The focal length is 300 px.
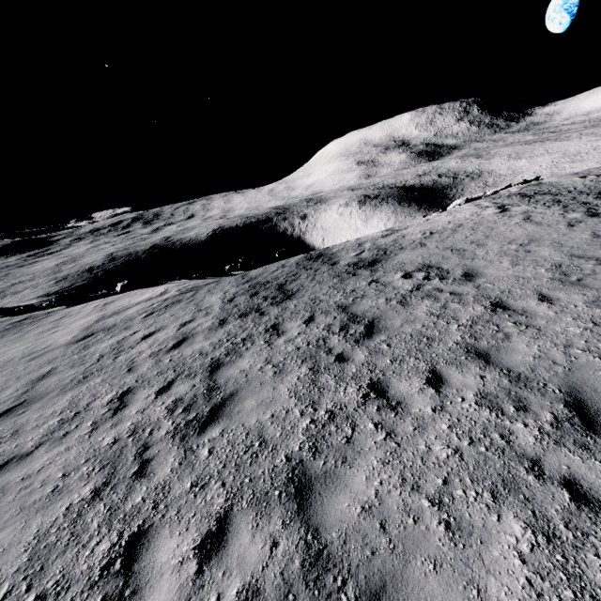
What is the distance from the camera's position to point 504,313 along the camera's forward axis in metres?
6.91

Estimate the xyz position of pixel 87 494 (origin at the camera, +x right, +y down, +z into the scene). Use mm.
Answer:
(-3274, 2985, 4625)

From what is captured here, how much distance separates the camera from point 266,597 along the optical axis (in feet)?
9.70

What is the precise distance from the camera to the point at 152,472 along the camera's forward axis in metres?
4.74

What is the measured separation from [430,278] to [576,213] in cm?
904

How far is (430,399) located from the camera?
4.94 meters

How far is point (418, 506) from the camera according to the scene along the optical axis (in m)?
3.46

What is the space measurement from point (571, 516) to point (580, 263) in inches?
322

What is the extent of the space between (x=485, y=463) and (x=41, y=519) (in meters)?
6.20

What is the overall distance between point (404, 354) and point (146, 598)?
527cm

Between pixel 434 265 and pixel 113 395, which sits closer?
pixel 113 395

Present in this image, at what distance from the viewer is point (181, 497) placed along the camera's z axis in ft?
13.8

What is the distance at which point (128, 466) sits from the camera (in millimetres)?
4988

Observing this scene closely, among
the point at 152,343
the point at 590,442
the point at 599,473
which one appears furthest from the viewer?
the point at 152,343

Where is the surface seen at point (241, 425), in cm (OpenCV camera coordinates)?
(-103, 220, 529)

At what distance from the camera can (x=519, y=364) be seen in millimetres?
5254

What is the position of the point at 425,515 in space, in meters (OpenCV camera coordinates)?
(1.40, 2.40, 3.36)

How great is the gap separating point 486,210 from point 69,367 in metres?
21.3

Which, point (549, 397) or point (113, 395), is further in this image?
point (113, 395)

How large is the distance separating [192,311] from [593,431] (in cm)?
1148

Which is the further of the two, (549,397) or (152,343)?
(152,343)

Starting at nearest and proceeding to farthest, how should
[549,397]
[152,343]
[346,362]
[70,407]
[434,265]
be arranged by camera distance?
[549,397] < [346,362] < [70,407] < [152,343] < [434,265]

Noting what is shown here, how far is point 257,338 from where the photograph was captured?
27.6 ft
